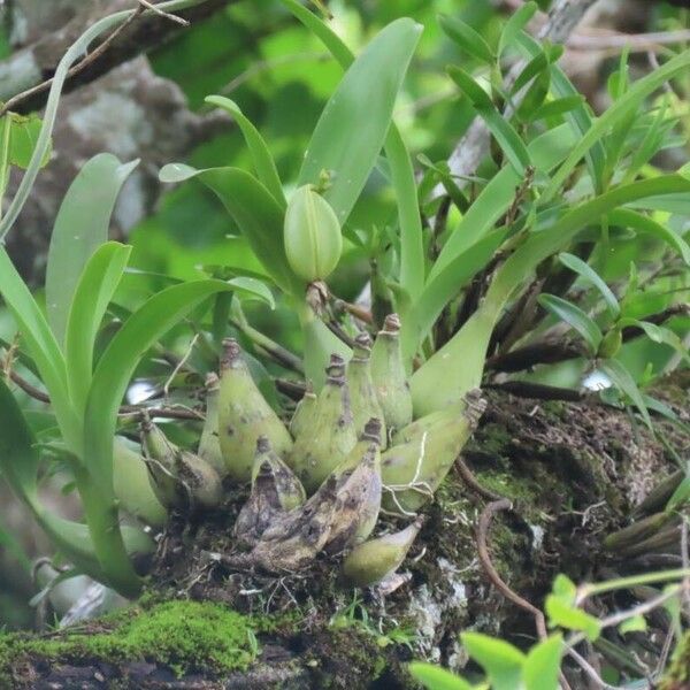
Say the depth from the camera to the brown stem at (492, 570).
0.854 meters
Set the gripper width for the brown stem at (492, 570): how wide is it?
0.005 meters
